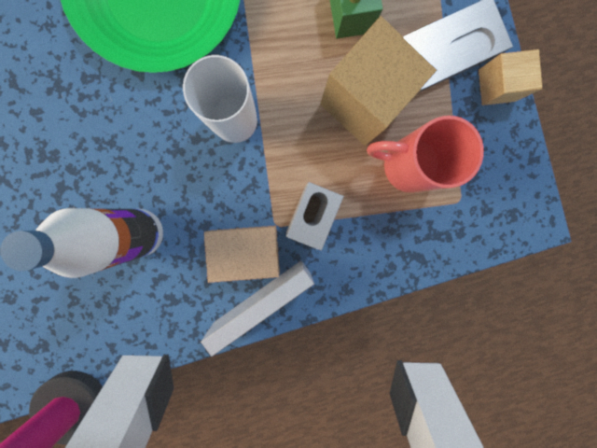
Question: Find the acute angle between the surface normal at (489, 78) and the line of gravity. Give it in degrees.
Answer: 90

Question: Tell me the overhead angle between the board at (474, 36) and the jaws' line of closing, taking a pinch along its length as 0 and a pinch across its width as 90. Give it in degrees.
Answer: 27

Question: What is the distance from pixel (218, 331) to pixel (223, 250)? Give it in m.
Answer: 0.09

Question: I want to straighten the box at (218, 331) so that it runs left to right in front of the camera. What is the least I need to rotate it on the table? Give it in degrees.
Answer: 35

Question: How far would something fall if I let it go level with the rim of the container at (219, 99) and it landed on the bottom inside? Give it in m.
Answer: 0.11

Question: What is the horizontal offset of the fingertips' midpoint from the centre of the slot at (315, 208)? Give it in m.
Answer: 0.07

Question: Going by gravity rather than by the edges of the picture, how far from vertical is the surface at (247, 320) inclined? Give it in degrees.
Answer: 90

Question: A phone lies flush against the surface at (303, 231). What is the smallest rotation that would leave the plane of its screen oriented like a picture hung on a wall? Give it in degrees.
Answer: 90

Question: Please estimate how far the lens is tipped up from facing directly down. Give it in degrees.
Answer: 3

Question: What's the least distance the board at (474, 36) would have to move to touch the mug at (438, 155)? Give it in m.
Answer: 0.05

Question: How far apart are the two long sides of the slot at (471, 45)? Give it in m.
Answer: 0.03

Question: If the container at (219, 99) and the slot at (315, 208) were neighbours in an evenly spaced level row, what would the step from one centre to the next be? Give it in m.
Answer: 0.15

